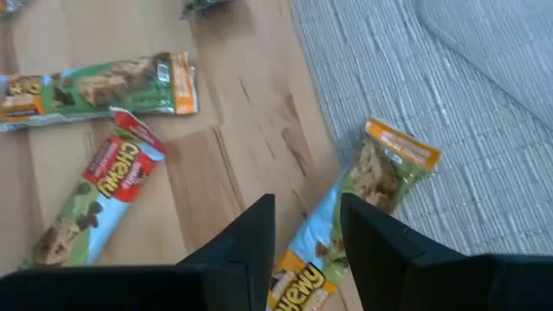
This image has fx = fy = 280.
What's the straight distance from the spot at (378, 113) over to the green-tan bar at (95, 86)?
About 17 cm
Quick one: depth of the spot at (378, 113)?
About 16 cm
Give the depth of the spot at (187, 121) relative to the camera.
About 17 cm
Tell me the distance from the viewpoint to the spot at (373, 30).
About 17 cm
